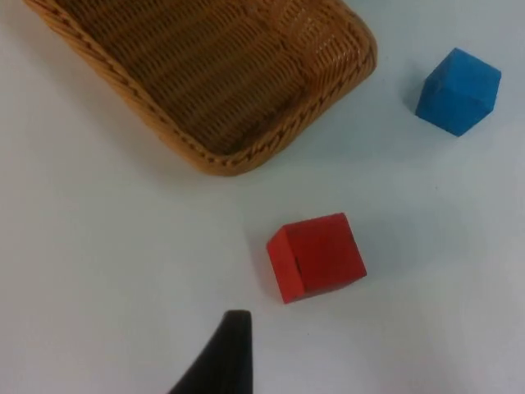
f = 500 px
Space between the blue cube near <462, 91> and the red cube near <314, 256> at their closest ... 16.4 centimeters
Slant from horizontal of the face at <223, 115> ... 2 deg
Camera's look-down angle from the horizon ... 63 deg
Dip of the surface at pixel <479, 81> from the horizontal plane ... 1 deg
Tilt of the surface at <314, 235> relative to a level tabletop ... 2 deg
